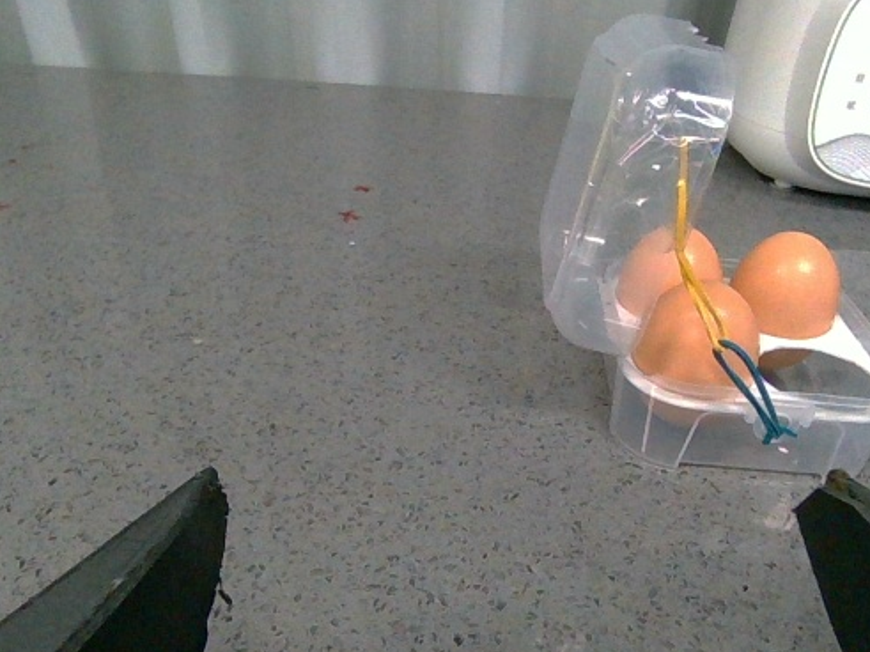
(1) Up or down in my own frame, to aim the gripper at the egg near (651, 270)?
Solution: Down
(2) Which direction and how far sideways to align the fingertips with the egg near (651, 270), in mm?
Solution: 67 millimeters right
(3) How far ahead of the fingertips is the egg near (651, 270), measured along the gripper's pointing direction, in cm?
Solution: Around 17 centimeters
